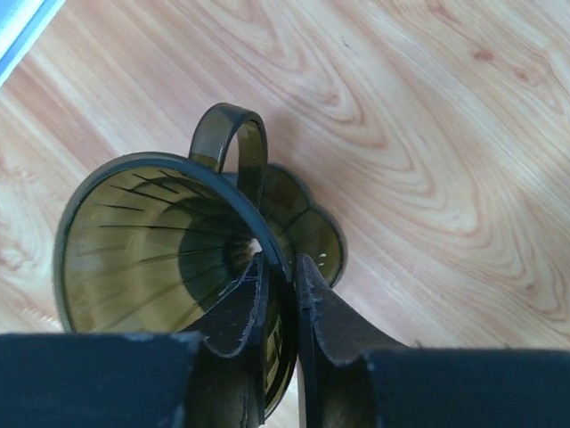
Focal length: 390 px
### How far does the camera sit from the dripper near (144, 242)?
17.0 cm.

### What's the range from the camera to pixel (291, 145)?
20.7 cm.

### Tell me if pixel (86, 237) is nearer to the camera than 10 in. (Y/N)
Y.

